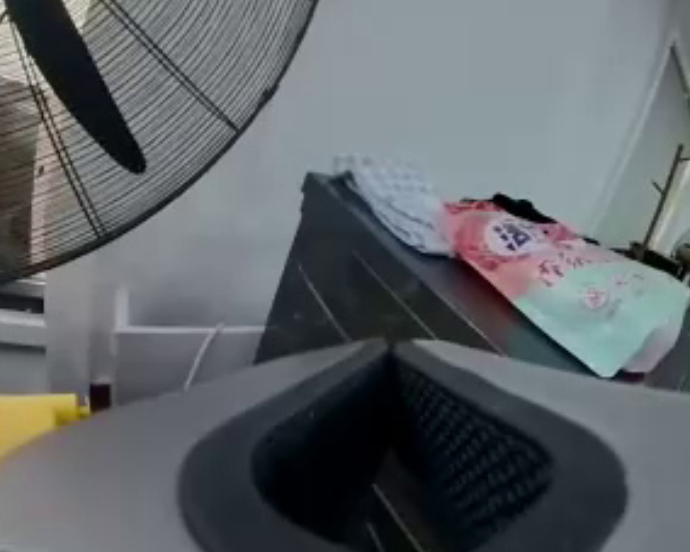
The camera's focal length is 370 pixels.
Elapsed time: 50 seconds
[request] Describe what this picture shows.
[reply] A gripper points toward a dark cabinet with a folded cloth and a pink and mint-green pouch on top, with part of a large black fan at the upper left.
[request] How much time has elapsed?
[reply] 50 seconds
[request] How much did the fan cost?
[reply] Can't tell from the photo
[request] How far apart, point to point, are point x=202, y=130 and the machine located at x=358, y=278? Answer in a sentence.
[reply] I get 0.247 meters.
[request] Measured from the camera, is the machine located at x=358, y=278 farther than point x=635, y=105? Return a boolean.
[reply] false
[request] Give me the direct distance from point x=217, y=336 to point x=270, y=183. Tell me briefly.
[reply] Somewhere around 0.316 meters.
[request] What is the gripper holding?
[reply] Nothing
